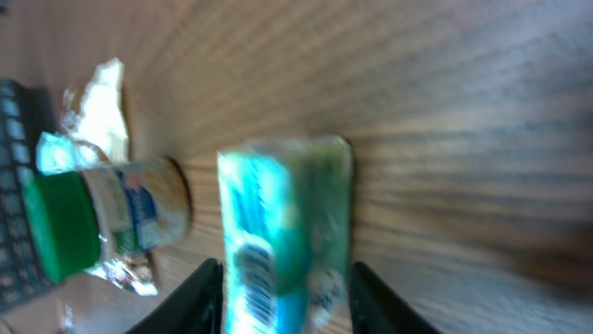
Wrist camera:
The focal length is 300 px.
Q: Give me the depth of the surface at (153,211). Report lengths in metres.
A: 0.20 metres
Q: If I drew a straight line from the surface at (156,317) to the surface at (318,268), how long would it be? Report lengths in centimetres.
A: 6 centimetres
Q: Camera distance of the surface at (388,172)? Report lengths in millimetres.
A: 113 millimetres
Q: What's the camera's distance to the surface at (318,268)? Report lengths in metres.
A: 0.11 metres
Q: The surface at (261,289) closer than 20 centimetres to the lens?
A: Yes
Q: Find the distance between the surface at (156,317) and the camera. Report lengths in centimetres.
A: 6 centimetres
